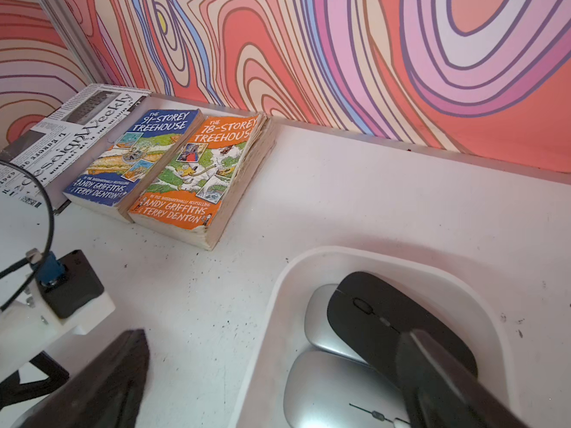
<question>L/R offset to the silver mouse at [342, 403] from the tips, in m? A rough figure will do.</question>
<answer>0.05 meters to the right, roughly.</answer>
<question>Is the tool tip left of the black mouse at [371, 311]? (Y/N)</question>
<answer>Y</answer>
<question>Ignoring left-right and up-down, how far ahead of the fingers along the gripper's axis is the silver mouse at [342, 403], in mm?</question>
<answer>Looks like 62 millimeters.</answer>
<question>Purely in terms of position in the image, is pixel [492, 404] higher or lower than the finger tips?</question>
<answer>In the image, pixel [492, 404] appears lower than the finger tips.</answer>
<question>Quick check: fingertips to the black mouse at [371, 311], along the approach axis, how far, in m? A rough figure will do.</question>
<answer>Something like 0.10 meters.</answer>
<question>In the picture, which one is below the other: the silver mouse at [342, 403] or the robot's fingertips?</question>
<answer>The silver mouse at [342, 403] appears below the robot's fingertips in the picture.</answer>
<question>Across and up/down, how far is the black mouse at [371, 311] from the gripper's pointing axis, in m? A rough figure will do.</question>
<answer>The gripper should go 0.07 meters to the right and 0.10 meters down.</answer>
